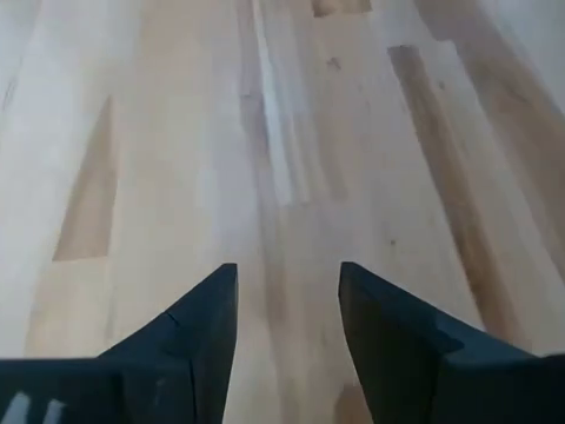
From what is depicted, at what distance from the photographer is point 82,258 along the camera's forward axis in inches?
7.81

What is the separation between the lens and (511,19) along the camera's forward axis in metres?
0.28

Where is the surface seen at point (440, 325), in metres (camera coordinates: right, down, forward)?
(0.028, 0.020, 0.071)

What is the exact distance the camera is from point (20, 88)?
0.26 metres

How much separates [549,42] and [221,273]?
0.28 meters

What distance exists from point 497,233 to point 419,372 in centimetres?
16.4

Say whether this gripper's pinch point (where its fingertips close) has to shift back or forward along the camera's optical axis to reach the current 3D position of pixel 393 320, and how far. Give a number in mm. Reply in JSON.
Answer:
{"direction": "back", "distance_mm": 36}

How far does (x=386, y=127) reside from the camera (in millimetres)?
235

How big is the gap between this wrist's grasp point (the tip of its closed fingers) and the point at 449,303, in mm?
111

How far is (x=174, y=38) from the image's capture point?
277 millimetres

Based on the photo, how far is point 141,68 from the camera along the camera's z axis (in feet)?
0.86

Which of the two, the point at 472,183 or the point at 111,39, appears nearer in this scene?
the point at 472,183

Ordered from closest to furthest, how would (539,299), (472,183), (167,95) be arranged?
(539,299)
(472,183)
(167,95)

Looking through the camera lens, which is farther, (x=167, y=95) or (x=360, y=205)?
(x=167, y=95)

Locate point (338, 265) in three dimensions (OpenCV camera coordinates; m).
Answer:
(0.028, 0.027, 0.195)

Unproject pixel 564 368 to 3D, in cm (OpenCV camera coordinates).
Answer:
(2.8, 1.5, 3.9)

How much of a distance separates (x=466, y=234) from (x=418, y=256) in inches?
1.12

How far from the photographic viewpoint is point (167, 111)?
245 millimetres

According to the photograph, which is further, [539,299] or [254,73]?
[254,73]

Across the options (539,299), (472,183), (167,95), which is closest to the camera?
(539,299)

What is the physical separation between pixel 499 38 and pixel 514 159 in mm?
100

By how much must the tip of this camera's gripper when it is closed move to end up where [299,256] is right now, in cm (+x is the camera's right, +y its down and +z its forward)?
(0.6, 0.4, 8.8)

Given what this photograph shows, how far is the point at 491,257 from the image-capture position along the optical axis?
197 mm

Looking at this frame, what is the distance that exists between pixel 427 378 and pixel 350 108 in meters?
0.20

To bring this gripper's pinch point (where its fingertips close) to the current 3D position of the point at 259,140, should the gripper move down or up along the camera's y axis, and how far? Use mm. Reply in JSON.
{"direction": "up", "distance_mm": 62}

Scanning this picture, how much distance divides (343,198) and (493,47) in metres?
0.16

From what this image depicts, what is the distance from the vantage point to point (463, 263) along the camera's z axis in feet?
0.64
